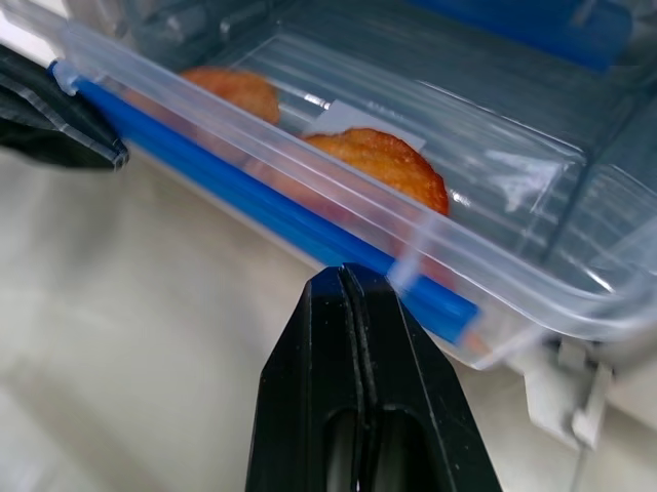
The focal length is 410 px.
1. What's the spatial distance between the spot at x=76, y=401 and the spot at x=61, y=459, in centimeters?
~2.0 centimetres.
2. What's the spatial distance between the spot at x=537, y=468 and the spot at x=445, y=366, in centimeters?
~10.2 centimetres.
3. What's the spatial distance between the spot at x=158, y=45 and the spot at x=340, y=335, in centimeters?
~18.9 centimetres.
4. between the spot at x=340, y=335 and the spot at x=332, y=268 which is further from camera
The spot at x=332, y=268.
